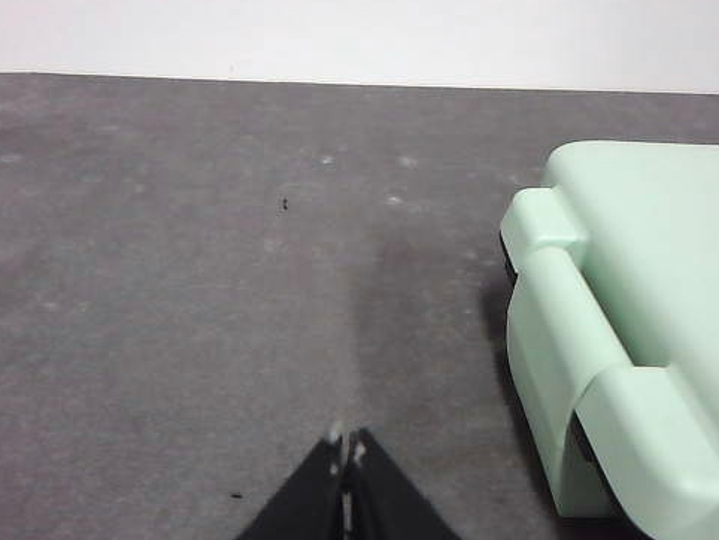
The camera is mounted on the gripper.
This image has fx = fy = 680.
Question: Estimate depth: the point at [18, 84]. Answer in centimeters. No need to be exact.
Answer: 65 cm

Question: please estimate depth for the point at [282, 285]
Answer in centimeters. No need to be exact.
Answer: 37 cm

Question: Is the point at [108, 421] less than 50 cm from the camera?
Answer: yes

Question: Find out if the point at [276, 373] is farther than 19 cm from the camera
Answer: yes

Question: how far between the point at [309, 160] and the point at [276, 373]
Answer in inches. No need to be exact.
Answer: 10 in

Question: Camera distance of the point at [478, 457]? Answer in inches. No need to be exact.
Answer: 11 in

